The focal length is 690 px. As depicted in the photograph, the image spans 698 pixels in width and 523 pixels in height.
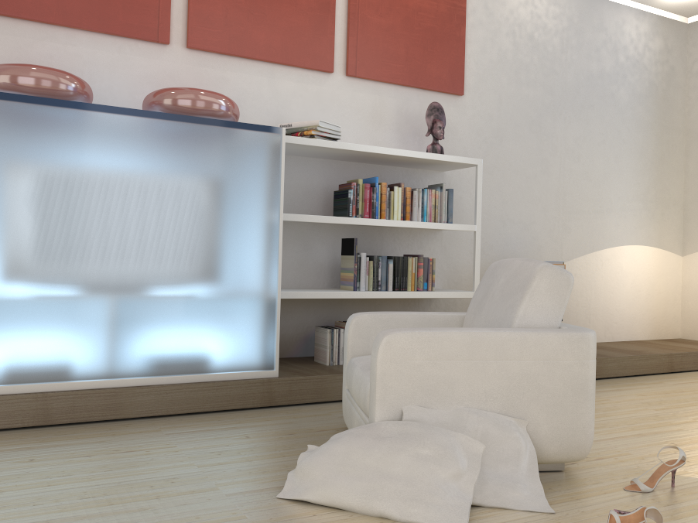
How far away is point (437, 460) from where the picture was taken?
2.31 meters

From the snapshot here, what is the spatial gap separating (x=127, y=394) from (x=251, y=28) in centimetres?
241

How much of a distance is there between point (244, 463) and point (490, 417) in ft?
3.29

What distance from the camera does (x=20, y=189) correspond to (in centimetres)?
322

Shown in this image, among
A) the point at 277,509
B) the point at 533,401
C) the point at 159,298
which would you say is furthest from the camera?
the point at 159,298

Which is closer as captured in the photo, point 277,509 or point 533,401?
point 277,509

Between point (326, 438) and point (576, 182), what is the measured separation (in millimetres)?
3663

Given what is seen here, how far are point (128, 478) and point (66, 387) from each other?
96 centimetres

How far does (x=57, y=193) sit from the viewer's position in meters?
3.30

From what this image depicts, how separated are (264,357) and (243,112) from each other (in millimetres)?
1630

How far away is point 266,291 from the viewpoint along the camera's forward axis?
3803mm

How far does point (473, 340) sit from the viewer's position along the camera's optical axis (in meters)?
2.58

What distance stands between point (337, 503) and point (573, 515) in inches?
31.1

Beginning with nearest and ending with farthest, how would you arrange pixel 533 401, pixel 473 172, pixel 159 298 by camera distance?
pixel 533 401 → pixel 159 298 → pixel 473 172

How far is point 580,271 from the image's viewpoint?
5868 millimetres

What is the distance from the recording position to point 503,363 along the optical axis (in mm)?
2600

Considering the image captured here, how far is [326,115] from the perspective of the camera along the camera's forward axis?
15.4 ft

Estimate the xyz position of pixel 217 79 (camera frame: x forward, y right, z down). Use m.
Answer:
(4.35, -0.83, -1.15)

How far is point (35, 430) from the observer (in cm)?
321

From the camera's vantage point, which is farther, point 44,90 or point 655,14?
point 655,14

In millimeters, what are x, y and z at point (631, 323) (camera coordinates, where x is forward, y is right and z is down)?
(6180, 2566, 558)

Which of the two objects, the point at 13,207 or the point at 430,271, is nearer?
the point at 13,207

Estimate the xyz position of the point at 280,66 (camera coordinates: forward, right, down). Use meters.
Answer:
(4.54, -0.45, -1.29)
